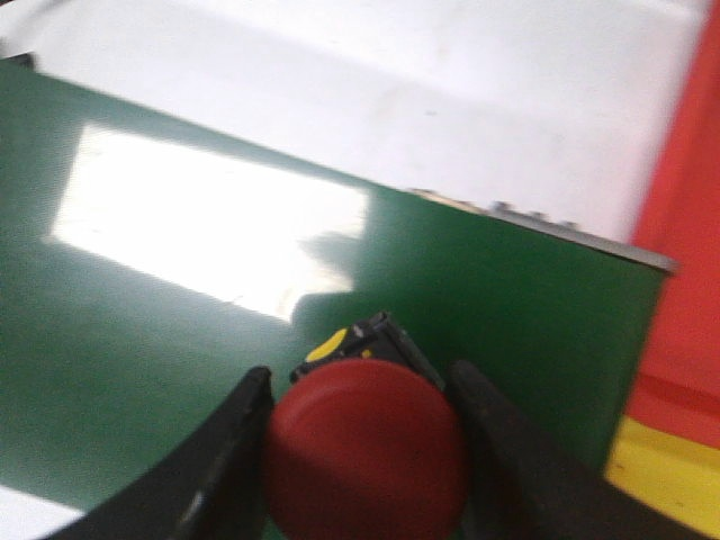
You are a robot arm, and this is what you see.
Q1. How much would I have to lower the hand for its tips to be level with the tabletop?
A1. 0.161 m

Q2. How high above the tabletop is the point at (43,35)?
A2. 0.000 m

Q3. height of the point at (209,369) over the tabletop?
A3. 0.068 m

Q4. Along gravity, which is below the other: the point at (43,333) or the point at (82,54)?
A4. The point at (82,54)

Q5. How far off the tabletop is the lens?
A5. 0.280 m

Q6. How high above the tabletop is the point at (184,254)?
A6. 0.070 m

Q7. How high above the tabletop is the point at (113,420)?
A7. 0.068 m

